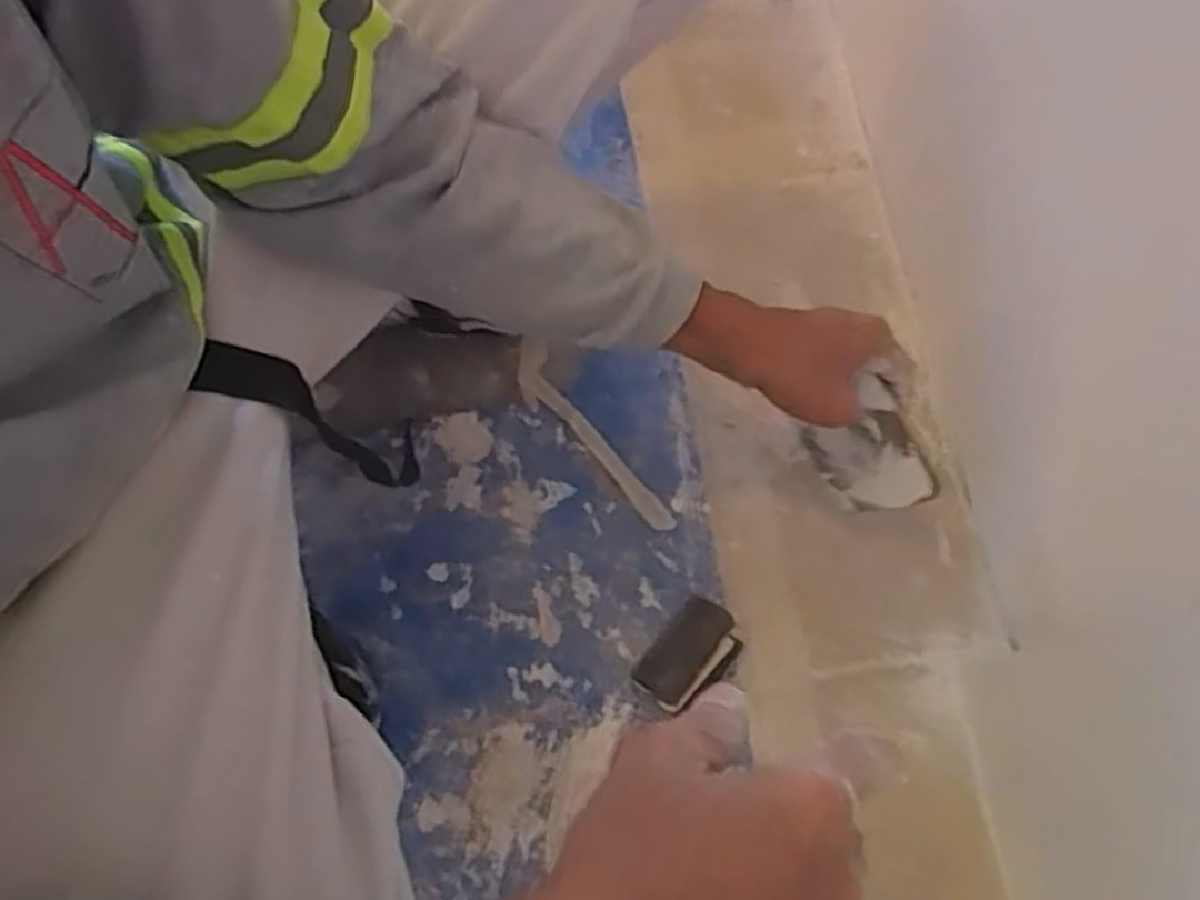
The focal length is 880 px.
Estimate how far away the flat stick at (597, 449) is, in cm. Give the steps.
Endpoints: (534, 378), (670, 530)
Actual size ≈ 16.0 cm
Apparent size = √((670 - 534)² + (530 - 378)²) = 204 px
Depth = focal length · actual size / apparent size = 880 · 16.0 / 204 = 69.0 cm
